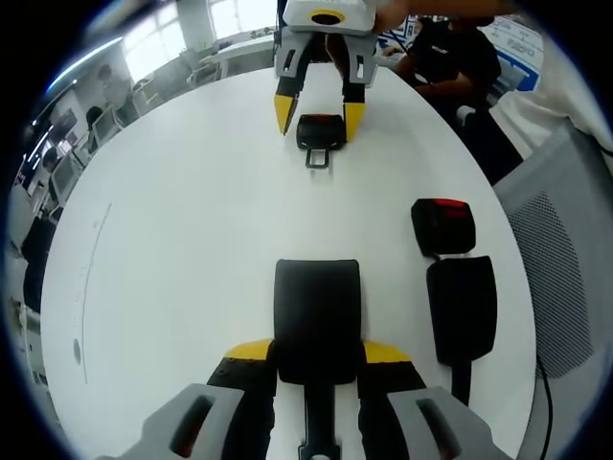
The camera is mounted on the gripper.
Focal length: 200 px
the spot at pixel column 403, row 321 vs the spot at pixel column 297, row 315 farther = the spot at pixel column 403, row 321
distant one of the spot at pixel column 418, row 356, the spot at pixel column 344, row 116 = the spot at pixel column 344, row 116
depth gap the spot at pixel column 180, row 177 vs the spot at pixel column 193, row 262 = 4.7 cm
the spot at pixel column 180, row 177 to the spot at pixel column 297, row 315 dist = 22.4 cm
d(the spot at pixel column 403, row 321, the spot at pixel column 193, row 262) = 17.8 cm
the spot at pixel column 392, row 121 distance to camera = 23.5 cm
